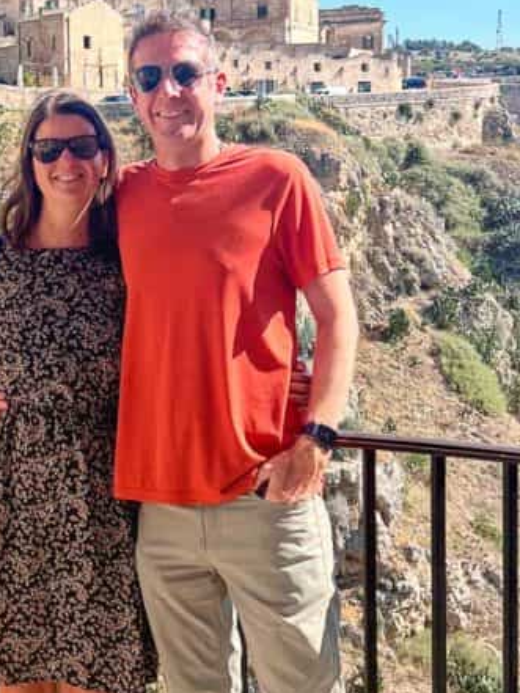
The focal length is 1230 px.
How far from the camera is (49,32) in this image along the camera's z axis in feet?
150

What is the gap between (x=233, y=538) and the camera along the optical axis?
2188 millimetres

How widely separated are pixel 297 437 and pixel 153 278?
0.38 meters

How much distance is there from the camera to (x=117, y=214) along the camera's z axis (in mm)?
2302

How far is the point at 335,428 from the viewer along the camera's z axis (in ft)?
6.95

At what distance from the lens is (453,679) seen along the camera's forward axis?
17.6 metres

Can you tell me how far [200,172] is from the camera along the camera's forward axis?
2.22 m

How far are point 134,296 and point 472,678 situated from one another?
16667 millimetres

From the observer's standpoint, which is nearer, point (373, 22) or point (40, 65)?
point (40, 65)

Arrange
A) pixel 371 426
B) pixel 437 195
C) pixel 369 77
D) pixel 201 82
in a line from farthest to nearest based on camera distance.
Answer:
pixel 369 77
pixel 437 195
pixel 371 426
pixel 201 82

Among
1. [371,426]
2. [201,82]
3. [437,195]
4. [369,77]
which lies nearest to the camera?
[201,82]

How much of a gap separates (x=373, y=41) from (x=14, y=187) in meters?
63.8

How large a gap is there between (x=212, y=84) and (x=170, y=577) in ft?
2.99

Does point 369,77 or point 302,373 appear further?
point 369,77

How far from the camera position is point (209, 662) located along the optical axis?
2.32 metres

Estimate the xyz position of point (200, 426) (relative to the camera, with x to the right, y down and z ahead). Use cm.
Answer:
(-10, 14, 214)

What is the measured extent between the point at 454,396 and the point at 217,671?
91.2 ft

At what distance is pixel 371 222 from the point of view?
113ft

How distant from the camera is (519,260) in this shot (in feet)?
131

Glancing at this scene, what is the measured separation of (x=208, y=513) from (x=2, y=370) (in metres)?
0.47

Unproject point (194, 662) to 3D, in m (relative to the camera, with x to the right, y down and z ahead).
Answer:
(-0.12, 0.59, 2.31)

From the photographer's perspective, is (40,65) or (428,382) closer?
(428,382)

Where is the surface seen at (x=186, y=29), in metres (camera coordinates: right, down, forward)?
(-0.13, -0.58, 2.23)
